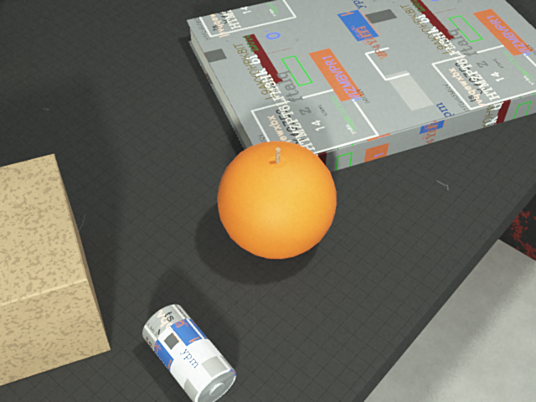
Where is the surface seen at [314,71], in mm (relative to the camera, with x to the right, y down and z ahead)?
(34, -94, 518)

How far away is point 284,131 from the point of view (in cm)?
47.7

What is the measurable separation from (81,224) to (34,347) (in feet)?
0.34

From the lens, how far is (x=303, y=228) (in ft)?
1.30

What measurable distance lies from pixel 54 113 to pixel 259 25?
168 millimetres

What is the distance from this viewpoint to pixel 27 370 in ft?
1.24

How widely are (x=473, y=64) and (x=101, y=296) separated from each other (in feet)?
1.02

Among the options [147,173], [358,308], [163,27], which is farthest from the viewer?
[163,27]

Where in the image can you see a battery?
(188, 354)

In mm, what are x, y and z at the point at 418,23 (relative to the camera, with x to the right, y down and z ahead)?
(117, -137, 556)

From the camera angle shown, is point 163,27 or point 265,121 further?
point 163,27

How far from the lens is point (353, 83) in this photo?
20.06 inches

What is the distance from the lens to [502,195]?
47.0 cm

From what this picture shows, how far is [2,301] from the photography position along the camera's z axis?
1.093 ft

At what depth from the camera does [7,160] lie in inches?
19.19

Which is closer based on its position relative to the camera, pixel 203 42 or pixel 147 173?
pixel 147 173

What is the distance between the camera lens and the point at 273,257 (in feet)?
1.36

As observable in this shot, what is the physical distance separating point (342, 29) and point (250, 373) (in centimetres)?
28.6
